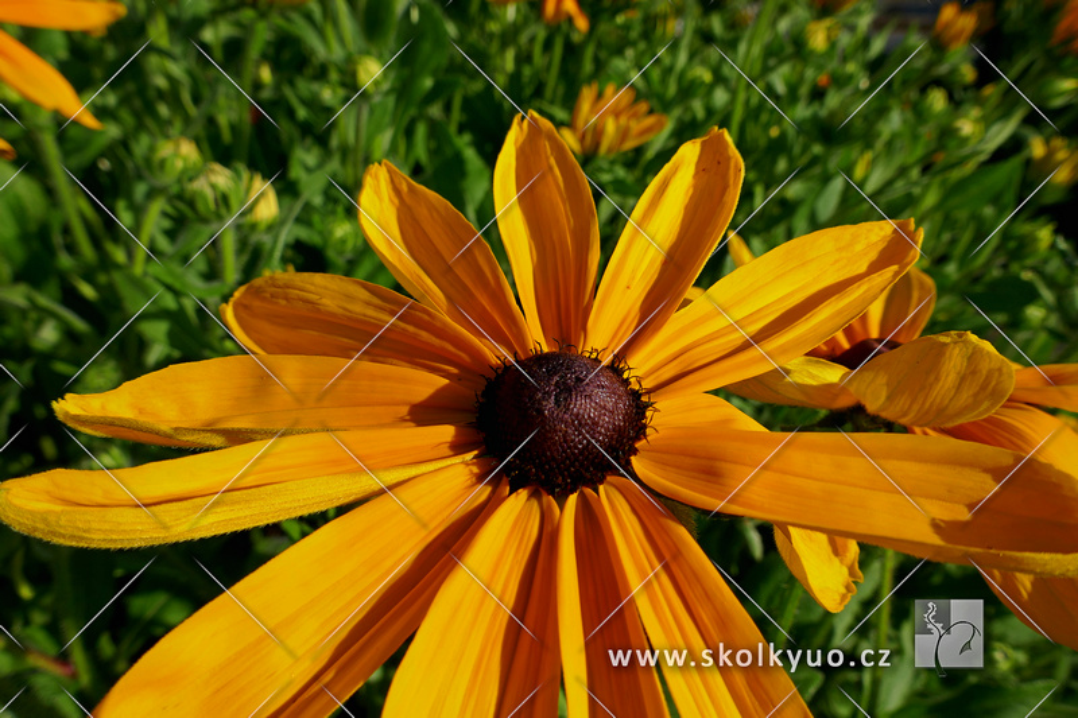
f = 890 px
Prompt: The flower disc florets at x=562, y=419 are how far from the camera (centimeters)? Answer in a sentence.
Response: The flower disc florets at x=562, y=419 sit about 9.4 cm away.

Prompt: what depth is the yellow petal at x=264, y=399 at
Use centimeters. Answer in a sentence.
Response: The camera is 9.0 cm from the yellow petal at x=264, y=399.

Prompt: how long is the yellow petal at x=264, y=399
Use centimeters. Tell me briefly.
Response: Around 4.2 cm long.

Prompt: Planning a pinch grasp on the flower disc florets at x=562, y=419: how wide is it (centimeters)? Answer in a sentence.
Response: It's about 1.8 cm across.

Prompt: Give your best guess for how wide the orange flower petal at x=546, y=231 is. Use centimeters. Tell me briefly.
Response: 1.1 cm wide.

